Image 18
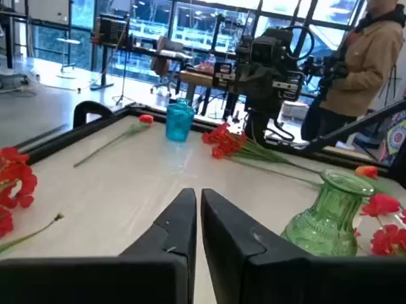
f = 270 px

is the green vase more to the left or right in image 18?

right

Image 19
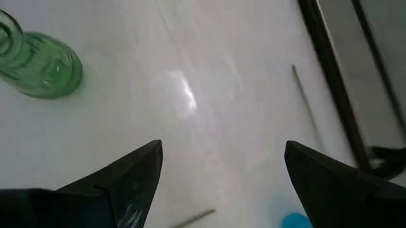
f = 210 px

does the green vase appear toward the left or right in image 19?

left

